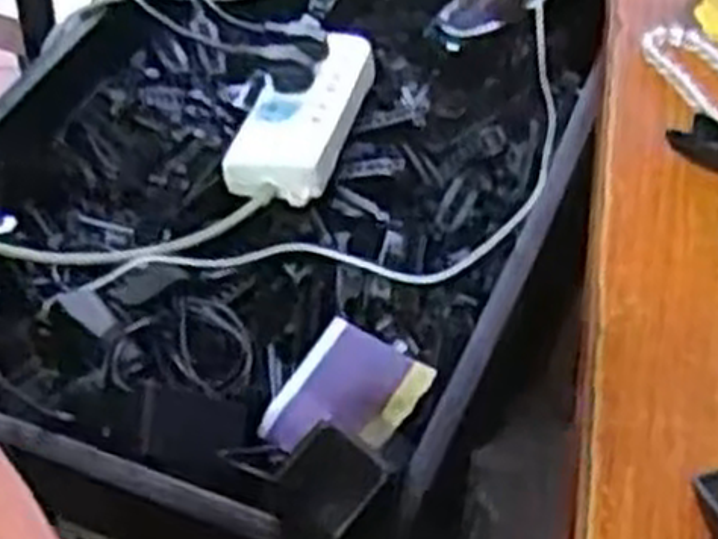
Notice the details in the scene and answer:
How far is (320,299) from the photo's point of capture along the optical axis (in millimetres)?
824

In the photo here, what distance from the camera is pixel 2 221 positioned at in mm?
897

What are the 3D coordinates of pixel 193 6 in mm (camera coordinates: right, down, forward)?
(-141, -223, 1004)

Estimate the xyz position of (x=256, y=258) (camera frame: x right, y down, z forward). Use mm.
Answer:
(-72, -8, 838)

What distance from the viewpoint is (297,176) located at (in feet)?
2.81

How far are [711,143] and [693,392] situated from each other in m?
0.10

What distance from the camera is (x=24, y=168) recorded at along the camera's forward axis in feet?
2.94

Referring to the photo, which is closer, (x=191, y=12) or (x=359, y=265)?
(x=359, y=265)

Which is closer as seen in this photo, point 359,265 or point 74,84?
point 359,265

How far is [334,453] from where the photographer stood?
612mm

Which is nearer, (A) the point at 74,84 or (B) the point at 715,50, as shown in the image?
(B) the point at 715,50

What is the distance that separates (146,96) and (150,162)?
0.08 m

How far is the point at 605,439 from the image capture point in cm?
34.1

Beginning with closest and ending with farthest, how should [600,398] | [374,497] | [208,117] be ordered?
1. [600,398]
2. [374,497]
3. [208,117]

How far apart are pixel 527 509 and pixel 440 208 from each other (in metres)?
0.22

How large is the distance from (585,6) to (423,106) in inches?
6.20

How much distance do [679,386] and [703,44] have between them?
0.17m

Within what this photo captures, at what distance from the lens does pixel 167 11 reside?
1.00 metres

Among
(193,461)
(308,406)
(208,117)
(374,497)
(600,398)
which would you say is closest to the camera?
(600,398)

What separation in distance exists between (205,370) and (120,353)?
0.06 meters

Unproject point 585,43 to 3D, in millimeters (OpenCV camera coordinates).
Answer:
(187, -187, 977)

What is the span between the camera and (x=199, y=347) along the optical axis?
78.0 centimetres

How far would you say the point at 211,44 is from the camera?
37.54 inches
